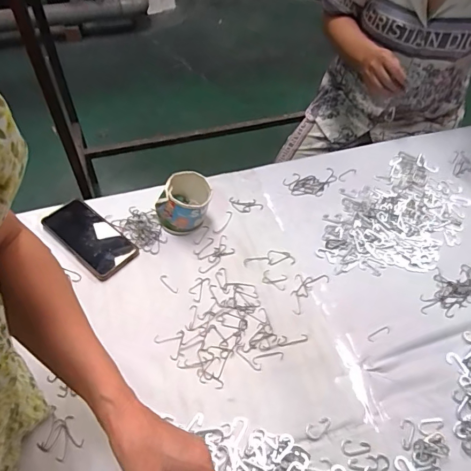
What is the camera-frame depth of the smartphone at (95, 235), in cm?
67.2
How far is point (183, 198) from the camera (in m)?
0.64
